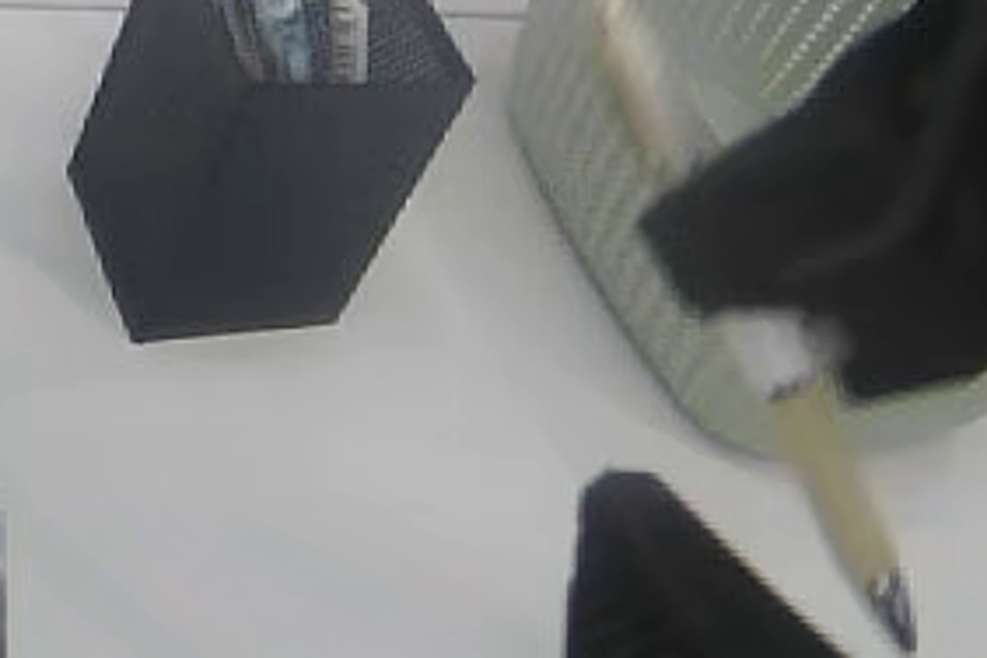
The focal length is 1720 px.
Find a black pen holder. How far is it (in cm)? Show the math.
Location: (243, 194)
Endpoints: (107, 73), (411, 191)
Span in the image = √((411 − 107)² + (191 − 73)²) = 326 px
Physical span ≈ 9.5 cm
Distance from the camera = focal length × physical span ÷ span in the image = 1720 × 9.5 ÷ 326 = 50.1 cm
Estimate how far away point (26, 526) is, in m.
0.452
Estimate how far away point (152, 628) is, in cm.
44.3
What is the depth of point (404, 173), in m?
0.485
